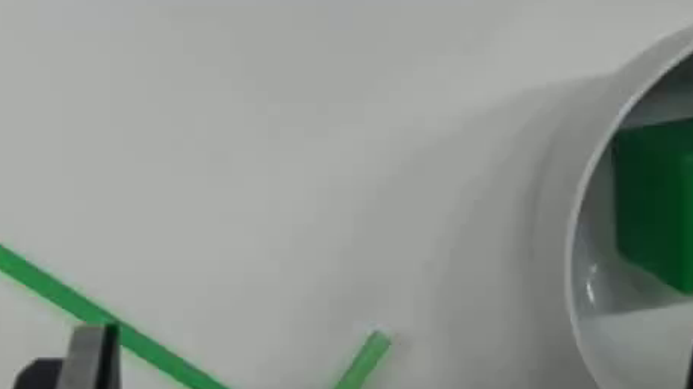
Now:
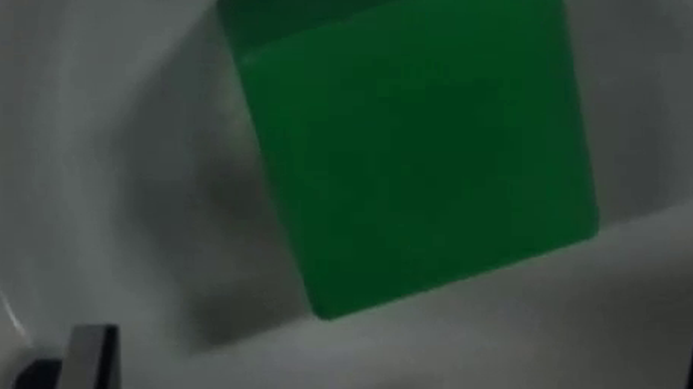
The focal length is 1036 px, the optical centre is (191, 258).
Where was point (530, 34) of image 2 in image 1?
out of view
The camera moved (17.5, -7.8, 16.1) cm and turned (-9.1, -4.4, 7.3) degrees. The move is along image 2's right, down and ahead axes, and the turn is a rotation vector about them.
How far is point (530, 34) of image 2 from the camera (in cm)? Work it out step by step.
Match in image 1: out of view, so can't triangulate
Estimated depth ~ 16.4 cm
